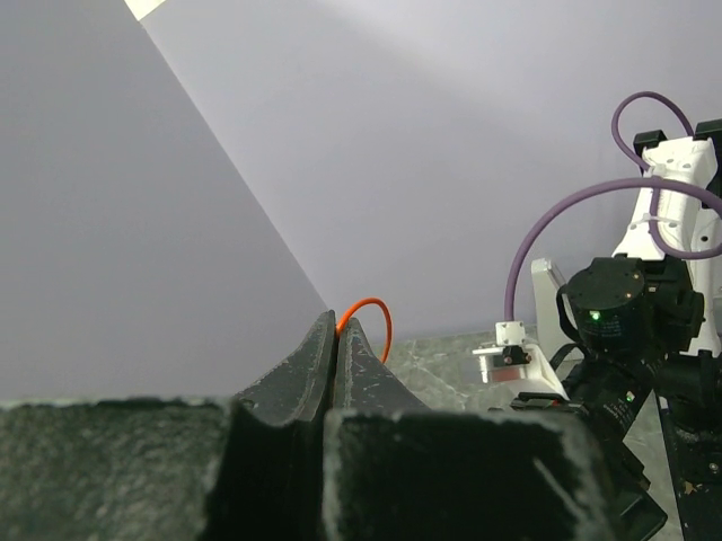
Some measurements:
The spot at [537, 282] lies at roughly 77cm from the camera.
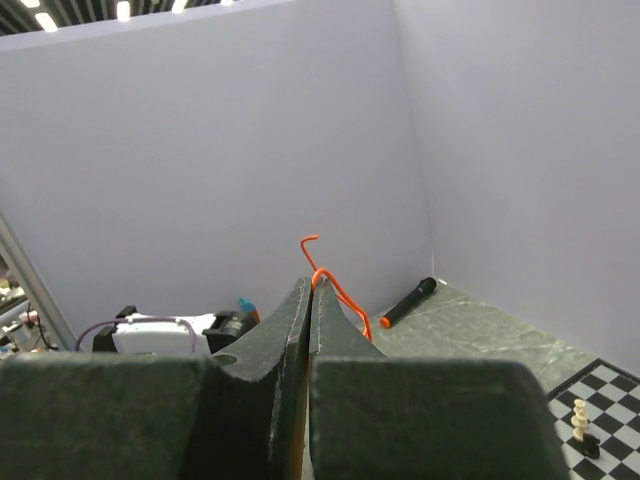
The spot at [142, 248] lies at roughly 89cm from the camera.
